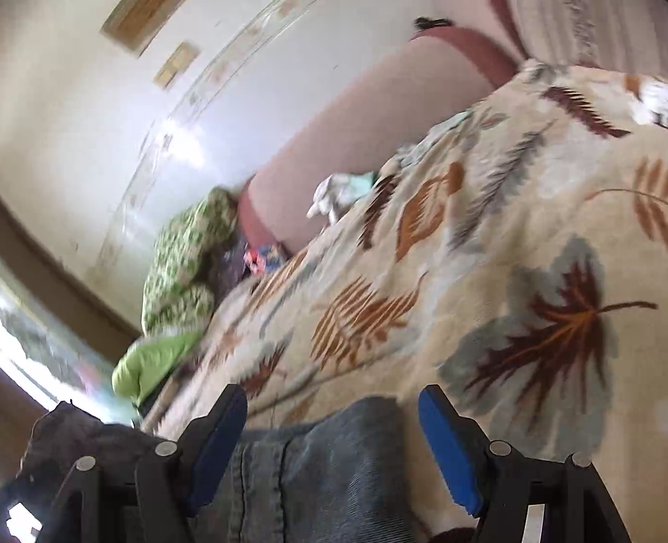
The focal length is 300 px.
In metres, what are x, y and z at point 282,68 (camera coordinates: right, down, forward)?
(-0.153, -0.638, 0.779)

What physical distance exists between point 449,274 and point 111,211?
4.371ft

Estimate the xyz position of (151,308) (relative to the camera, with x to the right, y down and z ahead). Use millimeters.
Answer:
(-512, 90, 734)

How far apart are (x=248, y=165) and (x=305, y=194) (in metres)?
0.384

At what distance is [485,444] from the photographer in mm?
70

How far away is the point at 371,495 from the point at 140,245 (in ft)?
4.289

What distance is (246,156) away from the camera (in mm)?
927

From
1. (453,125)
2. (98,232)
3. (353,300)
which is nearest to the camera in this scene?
(353,300)

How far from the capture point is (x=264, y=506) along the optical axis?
6.84 inches

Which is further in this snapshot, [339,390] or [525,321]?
[339,390]

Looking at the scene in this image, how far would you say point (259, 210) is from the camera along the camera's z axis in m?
0.732

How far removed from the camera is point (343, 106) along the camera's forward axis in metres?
0.641

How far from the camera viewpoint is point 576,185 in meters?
0.195

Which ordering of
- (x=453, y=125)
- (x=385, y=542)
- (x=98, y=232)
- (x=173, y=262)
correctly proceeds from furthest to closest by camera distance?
(x=98, y=232) → (x=173, y=262) → (x=453, y=125) → (x=385, y=542)

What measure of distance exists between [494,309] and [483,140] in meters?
0.337

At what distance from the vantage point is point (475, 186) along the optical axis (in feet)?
1.078

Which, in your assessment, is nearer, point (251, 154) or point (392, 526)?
point (392, 526)

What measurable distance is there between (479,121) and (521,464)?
0.549 metres

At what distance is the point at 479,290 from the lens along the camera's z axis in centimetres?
18.5

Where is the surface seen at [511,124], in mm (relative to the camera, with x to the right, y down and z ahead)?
(261, -227, 354)

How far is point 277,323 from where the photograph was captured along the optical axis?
1.568 feet

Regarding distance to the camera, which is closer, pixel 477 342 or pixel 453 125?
pixel 477 342

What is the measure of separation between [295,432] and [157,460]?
0.199 meters
